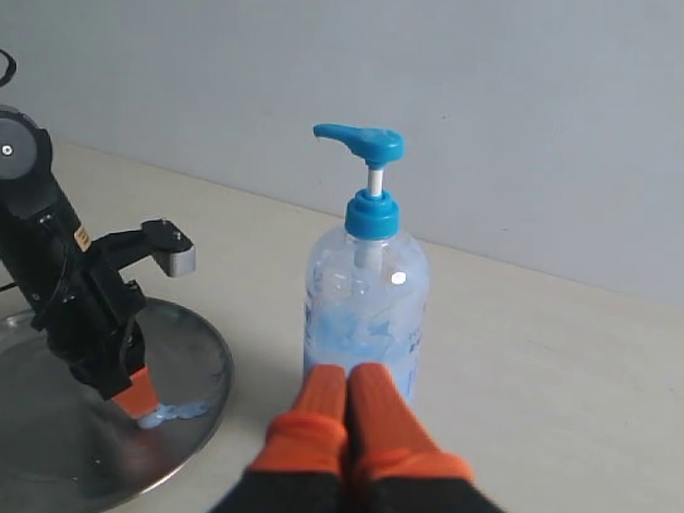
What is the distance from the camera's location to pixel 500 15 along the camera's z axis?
625mm

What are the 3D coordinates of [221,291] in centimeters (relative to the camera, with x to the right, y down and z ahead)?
(-13.3, 3.9, 68.4)

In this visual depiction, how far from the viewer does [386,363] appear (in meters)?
0.43

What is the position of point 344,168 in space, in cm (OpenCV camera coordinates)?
(0.3, -11.4, 79.9)

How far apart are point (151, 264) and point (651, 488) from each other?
542 millimetres

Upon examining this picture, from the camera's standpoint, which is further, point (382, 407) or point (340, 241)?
point (340, 241)

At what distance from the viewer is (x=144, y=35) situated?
0.83 meters

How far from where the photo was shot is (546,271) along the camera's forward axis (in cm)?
74.5

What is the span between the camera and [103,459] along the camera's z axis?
1.605 feet

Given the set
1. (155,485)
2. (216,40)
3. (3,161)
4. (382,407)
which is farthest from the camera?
(216,40)

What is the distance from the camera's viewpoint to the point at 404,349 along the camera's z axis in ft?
1.42

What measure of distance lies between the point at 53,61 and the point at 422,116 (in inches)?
23.06

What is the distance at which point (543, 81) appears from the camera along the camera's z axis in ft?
2.10

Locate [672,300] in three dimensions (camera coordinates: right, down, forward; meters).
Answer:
(0.365, 0.048, 0.695)

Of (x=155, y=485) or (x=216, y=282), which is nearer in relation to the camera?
(x=155, y=485)

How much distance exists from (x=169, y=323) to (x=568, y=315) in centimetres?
42.0

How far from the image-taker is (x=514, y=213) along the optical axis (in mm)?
726

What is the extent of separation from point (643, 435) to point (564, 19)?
1.276 ft

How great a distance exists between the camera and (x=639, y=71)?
0.60m

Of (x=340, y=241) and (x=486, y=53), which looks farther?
(x=486, y=53)

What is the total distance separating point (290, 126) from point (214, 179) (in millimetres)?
168

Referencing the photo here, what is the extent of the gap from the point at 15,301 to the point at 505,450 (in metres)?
0.50

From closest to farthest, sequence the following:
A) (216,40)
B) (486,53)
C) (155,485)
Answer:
1. (155,485)
2. (486,53)
3. (216,40)
